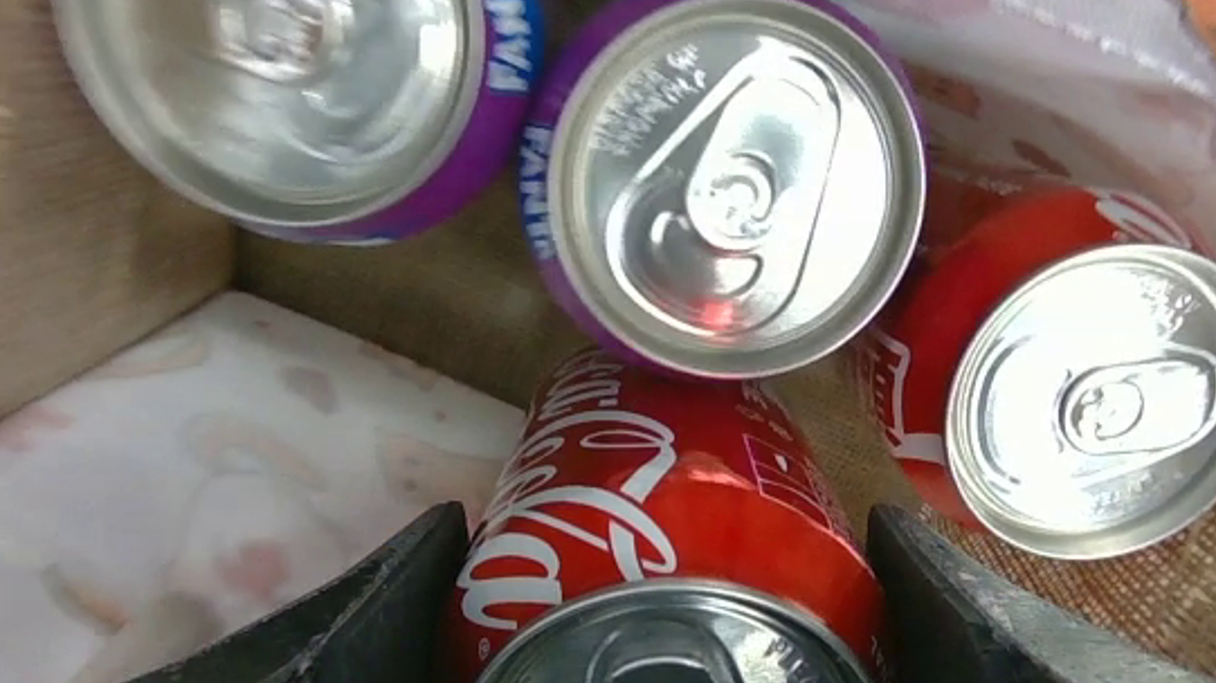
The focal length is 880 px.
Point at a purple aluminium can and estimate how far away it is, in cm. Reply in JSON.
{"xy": [306, 41], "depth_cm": 11.6}
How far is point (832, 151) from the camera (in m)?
0.123
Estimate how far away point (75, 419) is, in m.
0.148
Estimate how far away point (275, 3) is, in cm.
11.4
